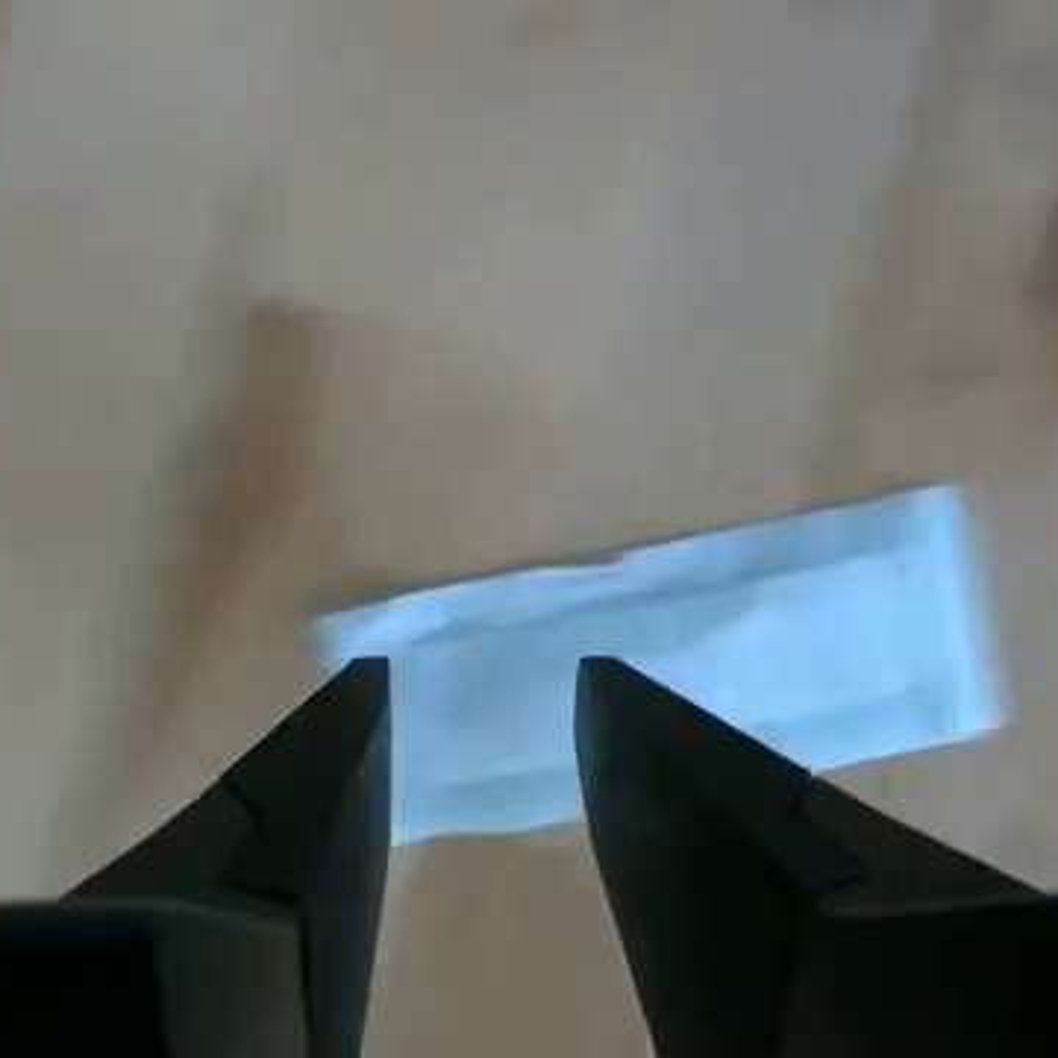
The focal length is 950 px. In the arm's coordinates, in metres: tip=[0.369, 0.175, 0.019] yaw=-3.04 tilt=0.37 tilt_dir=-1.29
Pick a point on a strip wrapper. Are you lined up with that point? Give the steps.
Strip wrapper: pixel (683, 653)
Going straight down, the gripper lands at: (494, 657)
Gap right in the picture ≈ 0.027 m
Gap up in the picture ≈ 0.001 m
Picture right, in the arm's axes = (cos(yaw), sin(yaw)) = (cos(-3.04), sin(-3.04)) = (-0.995, -0.101)
Picture up, in the arm's axes = (-sin(yaw), cos(yaw)) = (0.101, -0.995)
Move = gap right × picture right + gap up × picture up = 0.027 × (-0.995, -0.101) + 0.001 × (0.101, -0.995) = (-0.027, -0.004) m
Goal = tip + move = (0.369, 0.175) + (-0.027, -0.004) = (0.342, 0.171) m
Length of the move = √((-0.027)² + (-0.004)²) = 0.027 m
Lined up (within 0.02 m)? 0.027 ≥ 0.02, so no
